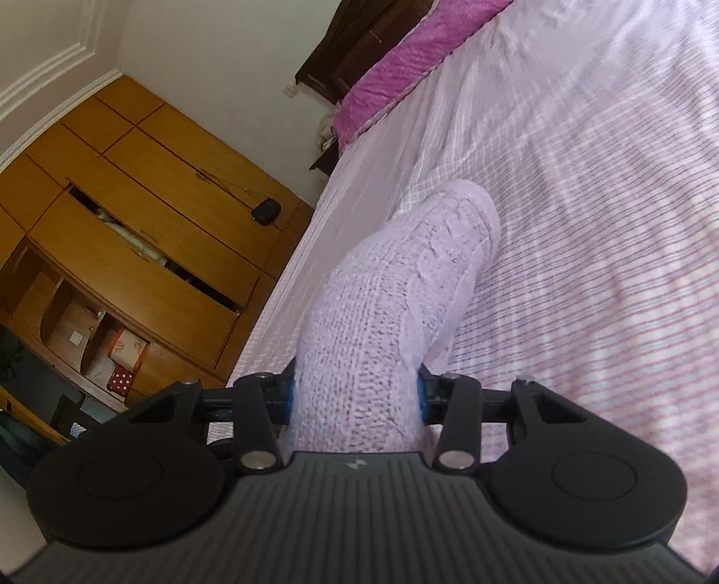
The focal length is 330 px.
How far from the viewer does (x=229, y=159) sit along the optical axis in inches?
98.63

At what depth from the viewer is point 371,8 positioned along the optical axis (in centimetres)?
144.0

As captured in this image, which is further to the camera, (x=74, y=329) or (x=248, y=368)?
(x=74, y=329)

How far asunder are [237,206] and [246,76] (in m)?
1.008

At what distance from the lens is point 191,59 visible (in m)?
1.938

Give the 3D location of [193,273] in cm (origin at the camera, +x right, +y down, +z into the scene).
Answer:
(-107.7, -5.1, 202.1)

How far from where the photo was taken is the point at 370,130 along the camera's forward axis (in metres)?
1.305

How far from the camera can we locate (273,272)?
2432 mm

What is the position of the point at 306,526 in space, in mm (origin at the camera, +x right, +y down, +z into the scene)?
(-9, 40, 44)

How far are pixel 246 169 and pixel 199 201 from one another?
1.796ft

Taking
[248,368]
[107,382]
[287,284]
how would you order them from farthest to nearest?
[107,382], [287,284], [248,368]

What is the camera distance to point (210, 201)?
2284 millimetres

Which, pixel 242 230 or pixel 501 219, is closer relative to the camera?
pixel 501 219

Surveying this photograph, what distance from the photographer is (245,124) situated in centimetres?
237.8

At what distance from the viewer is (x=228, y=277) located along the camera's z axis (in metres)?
2.192

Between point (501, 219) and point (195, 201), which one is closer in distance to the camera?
point (501, 219)

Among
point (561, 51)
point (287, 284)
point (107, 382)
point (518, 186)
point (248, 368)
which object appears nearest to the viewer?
point (518, 186)

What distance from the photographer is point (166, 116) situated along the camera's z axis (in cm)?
222.7

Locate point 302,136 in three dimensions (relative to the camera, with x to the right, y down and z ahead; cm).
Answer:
(-42.3, -109.3, 236.4)

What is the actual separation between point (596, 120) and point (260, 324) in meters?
0.812

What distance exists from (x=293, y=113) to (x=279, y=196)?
0.731 m

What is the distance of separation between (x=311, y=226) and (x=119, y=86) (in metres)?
2.615

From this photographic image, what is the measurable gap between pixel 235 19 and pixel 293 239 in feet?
5.848
